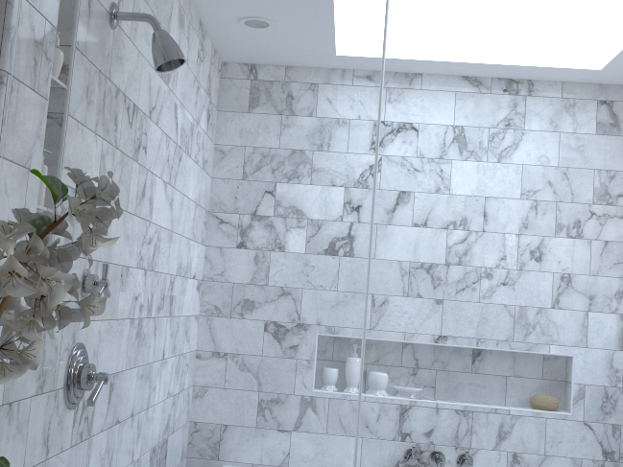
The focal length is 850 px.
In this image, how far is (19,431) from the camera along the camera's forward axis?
420 centimetres

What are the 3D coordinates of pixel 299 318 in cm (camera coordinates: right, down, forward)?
(-9, 60, 595)

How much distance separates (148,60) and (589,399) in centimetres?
368

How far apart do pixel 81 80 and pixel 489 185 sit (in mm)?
2974

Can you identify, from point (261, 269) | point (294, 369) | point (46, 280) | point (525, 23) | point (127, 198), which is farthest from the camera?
point (525, 23)

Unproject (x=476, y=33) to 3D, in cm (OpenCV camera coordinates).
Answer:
(128, -156, 663)

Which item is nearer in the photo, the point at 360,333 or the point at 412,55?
the point at 360,333

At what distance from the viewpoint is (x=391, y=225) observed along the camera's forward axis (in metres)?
6.20

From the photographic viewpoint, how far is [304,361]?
5790 millimetres

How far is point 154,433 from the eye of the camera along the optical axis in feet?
16.8

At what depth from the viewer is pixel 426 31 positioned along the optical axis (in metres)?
6.69

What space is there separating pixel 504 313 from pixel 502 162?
1.20 meters

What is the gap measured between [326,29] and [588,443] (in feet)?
11.4

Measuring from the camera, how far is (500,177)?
6.28 meters

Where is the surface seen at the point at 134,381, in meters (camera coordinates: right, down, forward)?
(-1.04, 0.87, 5.00)

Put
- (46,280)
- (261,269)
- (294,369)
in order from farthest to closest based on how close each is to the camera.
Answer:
1. (261,269)
2. (294,369)
3. (46,280)

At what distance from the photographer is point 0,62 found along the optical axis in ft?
5.20

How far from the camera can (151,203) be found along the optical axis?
558 cm

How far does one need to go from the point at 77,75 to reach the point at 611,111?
3.88 metres

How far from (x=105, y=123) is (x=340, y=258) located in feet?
6.29

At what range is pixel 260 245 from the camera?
628 cm

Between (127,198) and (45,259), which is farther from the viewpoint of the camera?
(127,198)
